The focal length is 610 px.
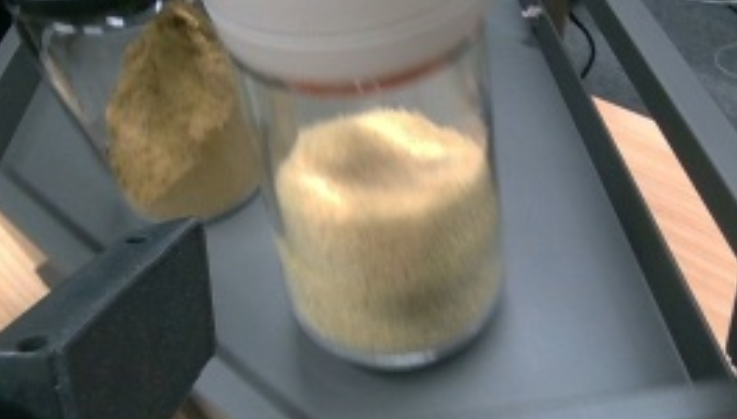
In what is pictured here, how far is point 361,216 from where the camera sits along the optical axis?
130 mm

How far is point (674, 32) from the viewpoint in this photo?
5.067 ft

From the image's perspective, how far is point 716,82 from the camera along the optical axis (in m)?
1.383

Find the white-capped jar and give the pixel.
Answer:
[386,157]

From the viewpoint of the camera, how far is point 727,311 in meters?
0.298

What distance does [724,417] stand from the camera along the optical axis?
0.127 meters

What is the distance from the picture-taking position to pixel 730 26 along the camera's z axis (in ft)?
5.052
